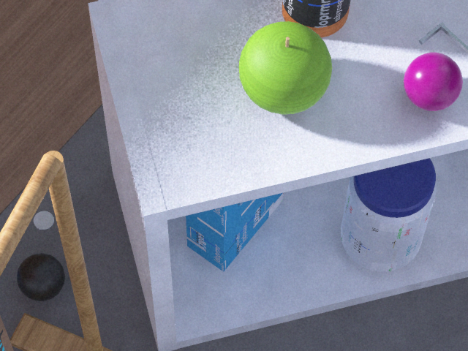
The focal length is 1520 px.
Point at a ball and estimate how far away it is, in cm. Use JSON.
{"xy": [40, 277], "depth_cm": 133.3}
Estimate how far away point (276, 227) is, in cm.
138.3
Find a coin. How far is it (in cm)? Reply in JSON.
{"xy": [43, 220], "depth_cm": 140.0}
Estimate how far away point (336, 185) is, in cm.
140.2
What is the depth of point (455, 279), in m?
1.38
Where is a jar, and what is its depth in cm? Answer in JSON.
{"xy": [388, 214], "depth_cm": 125.6}
